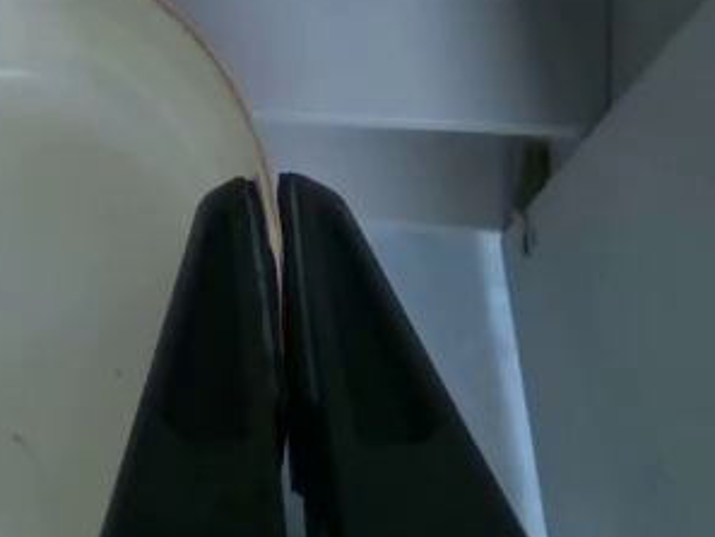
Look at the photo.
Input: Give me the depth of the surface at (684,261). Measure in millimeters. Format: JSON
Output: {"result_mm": 402}
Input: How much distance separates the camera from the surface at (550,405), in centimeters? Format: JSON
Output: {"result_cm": 69.9}
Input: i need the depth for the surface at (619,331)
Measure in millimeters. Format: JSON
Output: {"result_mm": 508}
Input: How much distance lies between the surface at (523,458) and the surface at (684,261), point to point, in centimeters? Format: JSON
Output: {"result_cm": 52.0}
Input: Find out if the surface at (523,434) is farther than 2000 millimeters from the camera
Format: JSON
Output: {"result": false}
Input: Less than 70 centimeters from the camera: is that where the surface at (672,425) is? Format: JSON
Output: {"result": true}
